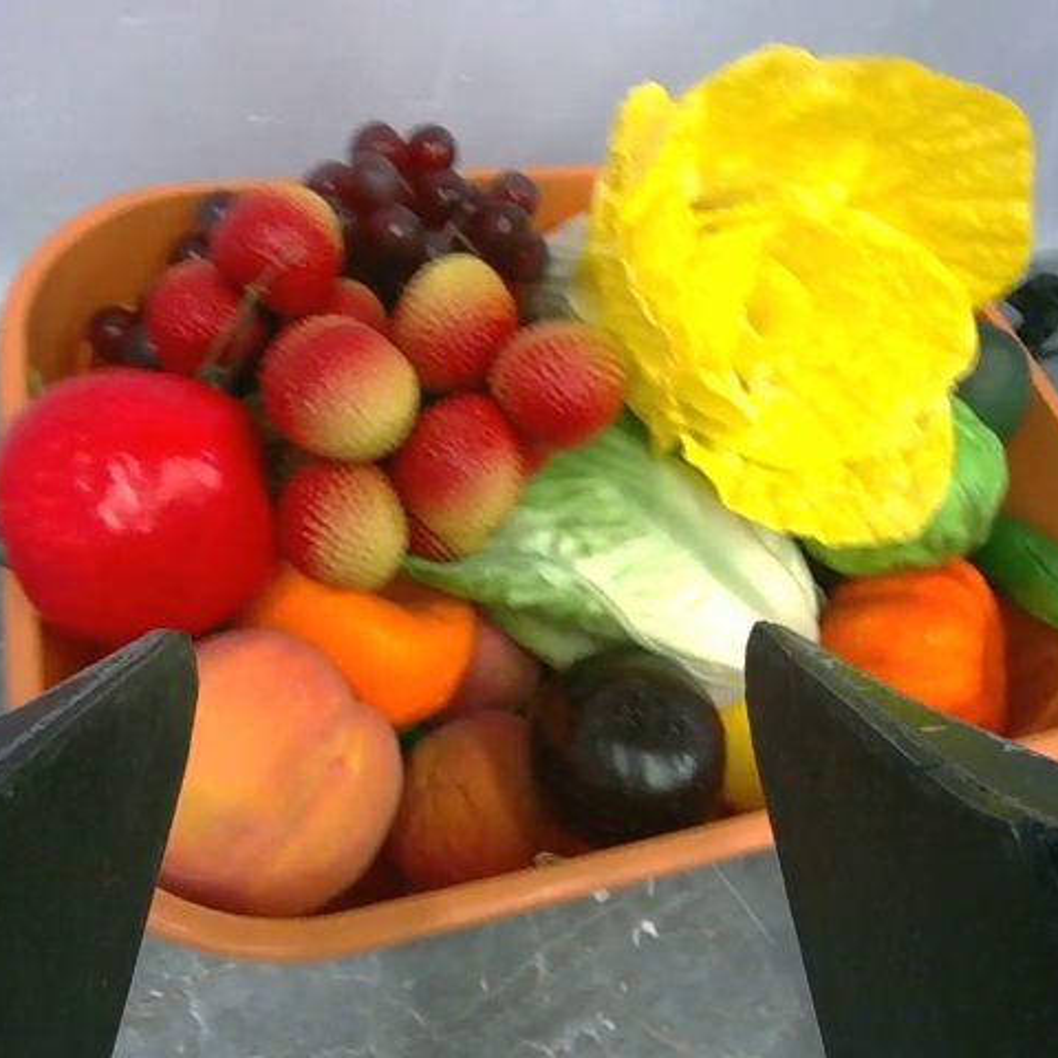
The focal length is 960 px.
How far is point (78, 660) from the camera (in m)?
0.27
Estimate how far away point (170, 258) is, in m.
0.36
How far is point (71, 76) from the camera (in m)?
0.43
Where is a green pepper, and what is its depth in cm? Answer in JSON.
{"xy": [1052, 583], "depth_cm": 34.0}
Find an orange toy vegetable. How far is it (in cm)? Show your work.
Pixel: (909, 622)
Edges: (836, 589), (1006, 657)
Size in the image = √((1006 - 836)² + (657 - 589)²) = 183 px
Physical size ≈ 6.5 cm
Distance from the camera = focal length × physical size / size in the image = 960 × 6.5 / 183 = 34.1 cm
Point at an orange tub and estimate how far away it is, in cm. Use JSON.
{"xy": [91, 270], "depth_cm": 34.3}
